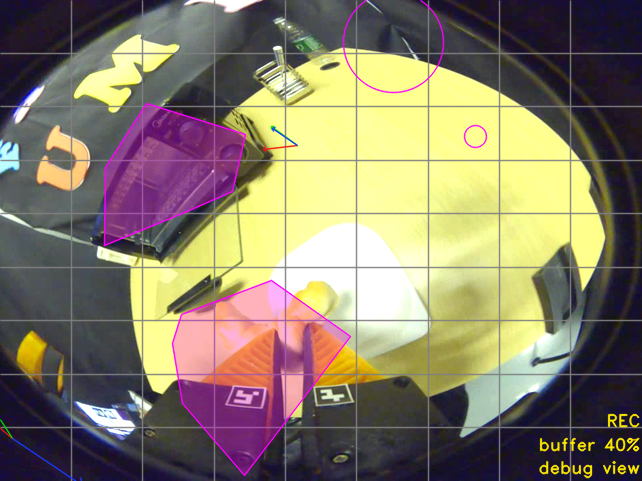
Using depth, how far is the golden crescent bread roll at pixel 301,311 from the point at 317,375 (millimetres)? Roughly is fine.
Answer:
59 millimetres
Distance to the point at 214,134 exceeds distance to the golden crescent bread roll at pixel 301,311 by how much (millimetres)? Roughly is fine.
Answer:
86 millimetres
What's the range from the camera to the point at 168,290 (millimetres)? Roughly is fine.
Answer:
374 millimetres
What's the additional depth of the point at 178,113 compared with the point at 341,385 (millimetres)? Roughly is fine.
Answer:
101 millimetres
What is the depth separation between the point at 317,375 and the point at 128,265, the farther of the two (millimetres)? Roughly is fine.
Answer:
537 millimetres
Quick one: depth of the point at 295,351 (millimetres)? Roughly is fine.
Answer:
119 millimetres
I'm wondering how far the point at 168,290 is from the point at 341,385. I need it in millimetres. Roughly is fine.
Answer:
468 millimetres
